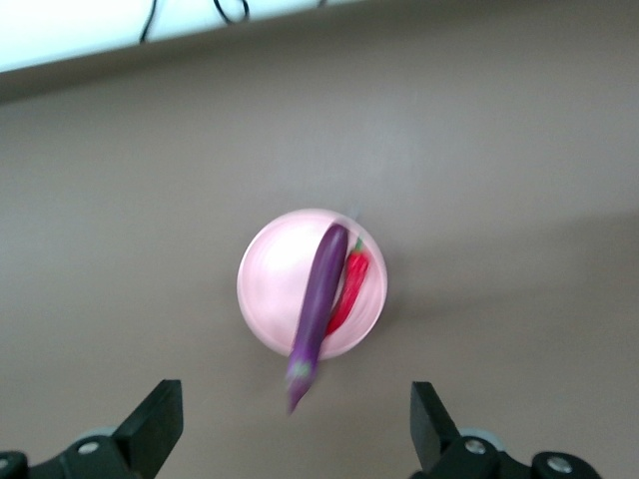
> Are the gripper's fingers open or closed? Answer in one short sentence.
The gripper's fingers are open.
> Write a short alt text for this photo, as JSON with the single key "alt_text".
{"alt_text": "A purple eggplant and a red chili pepper on a round pink dish, seen from above with black gripper fingers at the bottom edge"}
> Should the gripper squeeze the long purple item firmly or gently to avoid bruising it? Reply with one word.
Gently
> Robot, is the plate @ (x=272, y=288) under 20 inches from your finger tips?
Yes
